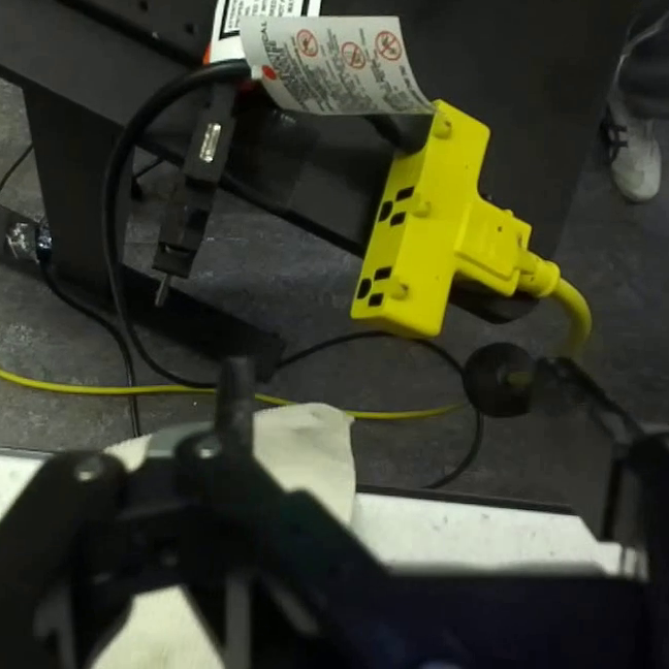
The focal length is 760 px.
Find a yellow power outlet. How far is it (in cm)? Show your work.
Location: (427, 226)
Opposite edges: (379, 205), (528, 249)
Size in the image = √((528 − 379)² + (249 − 205)²) = 155 px
True size ≈ 7.8 cm
Distance from the camera = focal length × true size / size in the image = 760 × 7.8 / 155 = 38.2 cm
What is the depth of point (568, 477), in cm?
14.6
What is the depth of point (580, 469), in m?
0.140
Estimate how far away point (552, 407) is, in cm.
15.3
